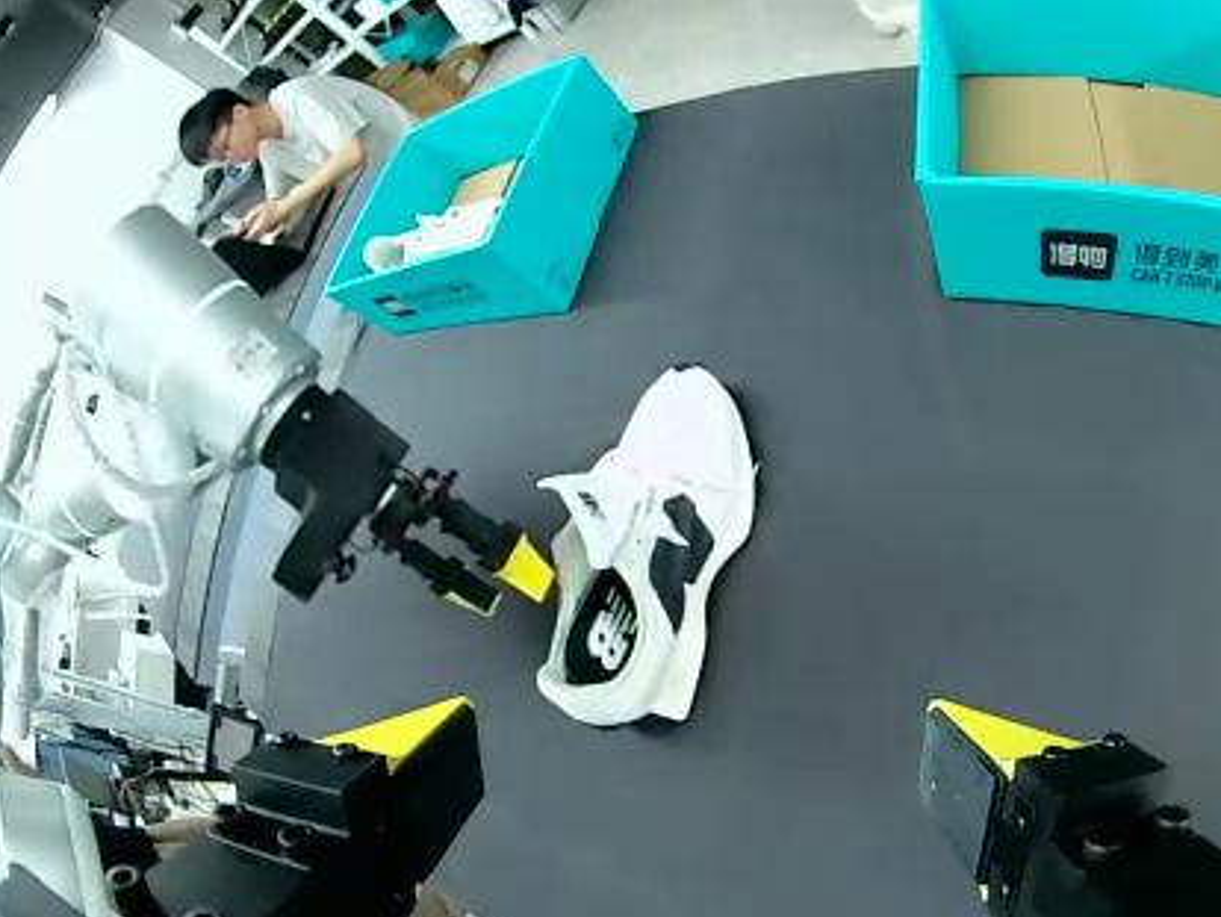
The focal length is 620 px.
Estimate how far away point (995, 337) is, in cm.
43.8
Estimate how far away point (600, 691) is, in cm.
41.2
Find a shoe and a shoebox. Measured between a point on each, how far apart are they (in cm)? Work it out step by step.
Shoe: at (662, 511), depth ≈ 44.0 cm
Shoebox: at (1139, 145), depth ≈ 40.6 cm
Offset in the image plane ≈ 55.0 cm
Depth offset = 44.0 - 40.6 = 3.4 cm
Straight-line distance = √(offset in the image plane² + depth offset²) = √(55.0² + 3.4²) = 55.1 cm
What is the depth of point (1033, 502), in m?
0.395
